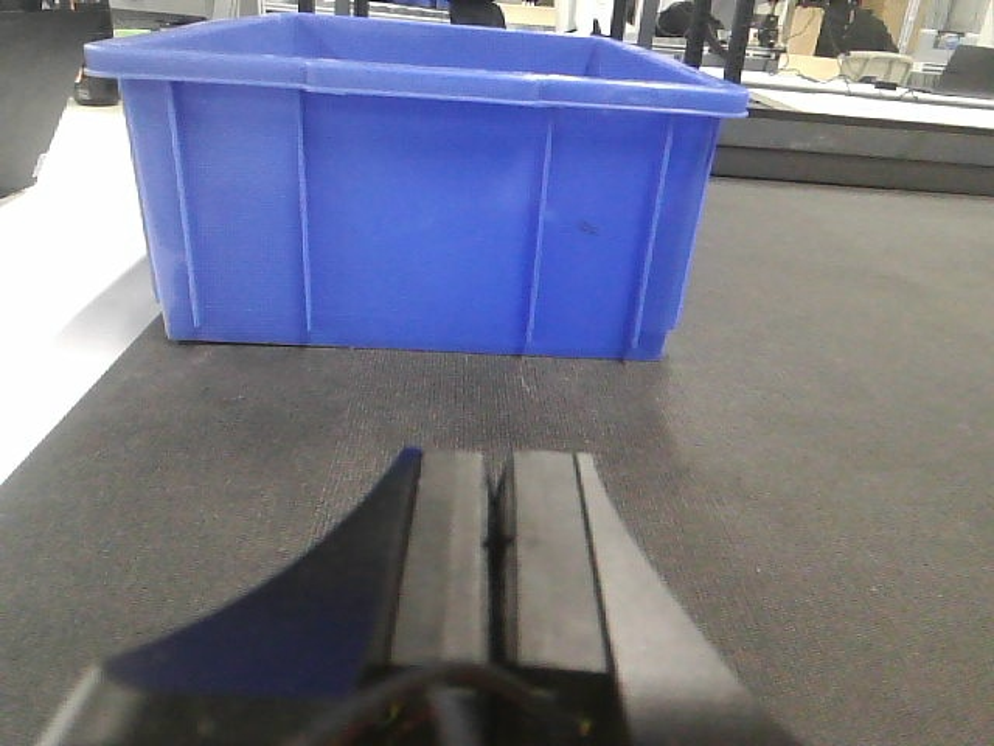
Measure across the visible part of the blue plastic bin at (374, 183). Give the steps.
Physical span ~ 32.3 cm
Endpoints: (135, 173), (704, 197)
Span in the image = sqrt((704 - 135)**2 + (197 - 173)**2) = 570 px
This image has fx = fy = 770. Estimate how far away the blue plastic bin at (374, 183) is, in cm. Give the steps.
Depth = focal length * physical span / span in the image = 770 * 32.3 / 570 = 43.6 cm
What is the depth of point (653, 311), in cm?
48.9
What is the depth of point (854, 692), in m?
0.265
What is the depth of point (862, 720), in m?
0.254
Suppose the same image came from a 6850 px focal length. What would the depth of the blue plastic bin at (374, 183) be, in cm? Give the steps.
Depth = focal length * physical span / span in the image = 6850 * 32.3 / 570 = 388.2 cm
